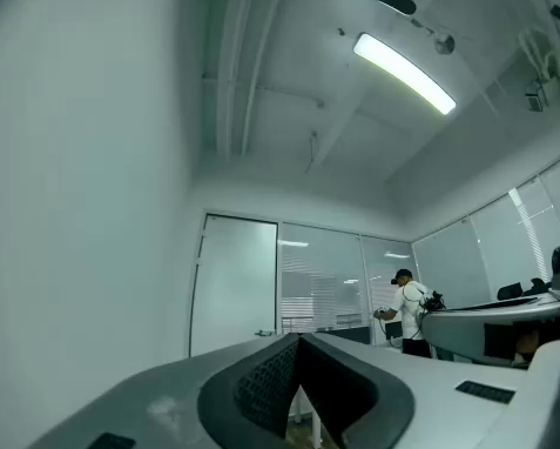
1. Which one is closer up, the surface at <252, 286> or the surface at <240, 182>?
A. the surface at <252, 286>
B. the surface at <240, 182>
A.
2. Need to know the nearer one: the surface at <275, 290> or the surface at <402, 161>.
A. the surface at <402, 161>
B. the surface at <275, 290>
B.
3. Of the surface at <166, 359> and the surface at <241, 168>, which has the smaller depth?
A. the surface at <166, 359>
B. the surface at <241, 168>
A.
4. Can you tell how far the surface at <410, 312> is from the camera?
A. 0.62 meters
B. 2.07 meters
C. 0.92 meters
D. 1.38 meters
D.
